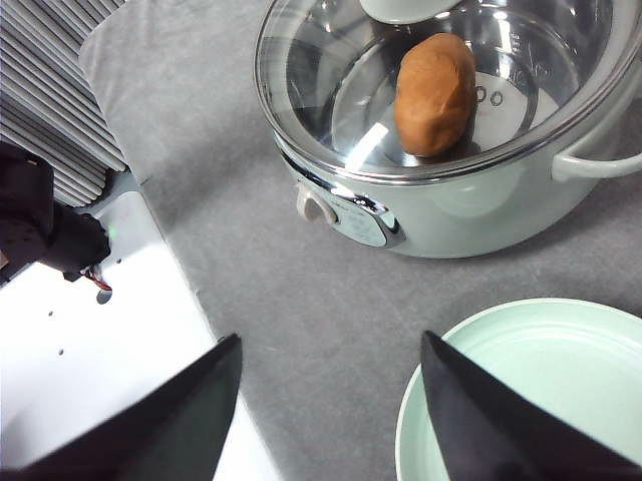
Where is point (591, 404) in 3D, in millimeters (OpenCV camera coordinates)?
(166, 105, 290)

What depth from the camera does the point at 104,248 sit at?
1.617 feet

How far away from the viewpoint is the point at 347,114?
394 millimetres

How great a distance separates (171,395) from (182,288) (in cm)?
37.1

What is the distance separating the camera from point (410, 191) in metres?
0.255

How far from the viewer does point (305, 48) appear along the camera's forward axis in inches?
14.06

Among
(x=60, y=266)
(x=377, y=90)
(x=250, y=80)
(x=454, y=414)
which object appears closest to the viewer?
(x=454, y=414)

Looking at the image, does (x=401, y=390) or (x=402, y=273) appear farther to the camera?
(x=402, y=273)

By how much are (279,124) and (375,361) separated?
0.191m

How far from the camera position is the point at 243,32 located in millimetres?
558

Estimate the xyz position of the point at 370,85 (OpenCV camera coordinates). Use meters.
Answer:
(0.036, -0.136, 0.402)

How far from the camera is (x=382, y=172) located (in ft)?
0.840

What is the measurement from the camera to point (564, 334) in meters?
0.305

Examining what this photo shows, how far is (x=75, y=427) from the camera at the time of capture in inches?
16.62

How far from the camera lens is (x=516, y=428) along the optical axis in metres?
0.078

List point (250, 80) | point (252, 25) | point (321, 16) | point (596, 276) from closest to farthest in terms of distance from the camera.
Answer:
1. point (596, 276)
2. point (321, 16)
3. point (250, 80)
4. point (252, 25)

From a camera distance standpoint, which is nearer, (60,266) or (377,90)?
(377,90)

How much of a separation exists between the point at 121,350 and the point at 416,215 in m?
0.323

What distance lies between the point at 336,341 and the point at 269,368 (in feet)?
0.204

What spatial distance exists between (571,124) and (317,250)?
232 millimetres

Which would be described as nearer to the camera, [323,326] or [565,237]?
[565,237]

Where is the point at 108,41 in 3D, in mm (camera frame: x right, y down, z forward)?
(-315, -283, 651)

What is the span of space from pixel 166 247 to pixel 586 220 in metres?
0.383
